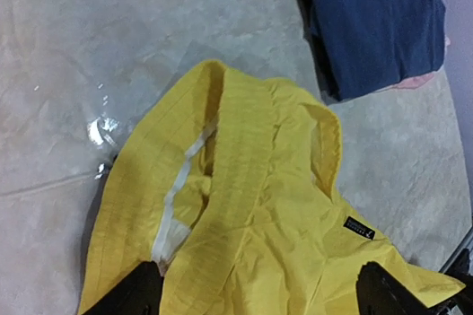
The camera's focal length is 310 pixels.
How far is the yellow garment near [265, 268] from the end of the gripper fingers? Round it. Spell it out.
=> Six inches
